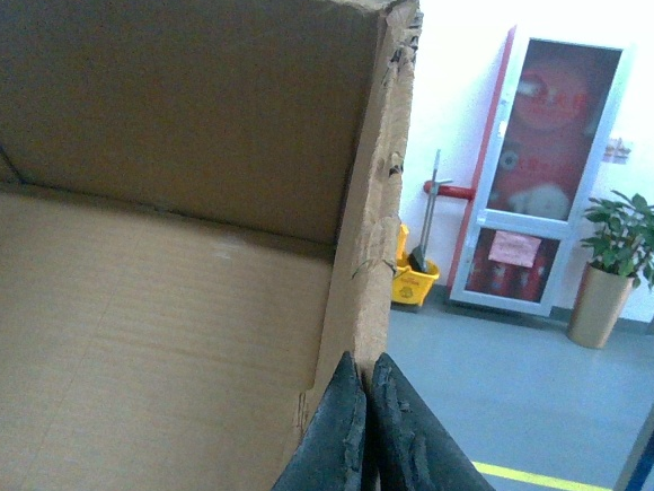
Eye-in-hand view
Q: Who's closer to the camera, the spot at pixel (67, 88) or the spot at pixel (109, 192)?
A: The closer one is the spot at pixel (67, 88).
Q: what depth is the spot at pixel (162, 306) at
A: The depth is 30.2 centimetres.
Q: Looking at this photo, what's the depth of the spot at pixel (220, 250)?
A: 33.2 centimetres.
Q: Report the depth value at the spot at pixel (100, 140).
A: About 29.7 centimetres.
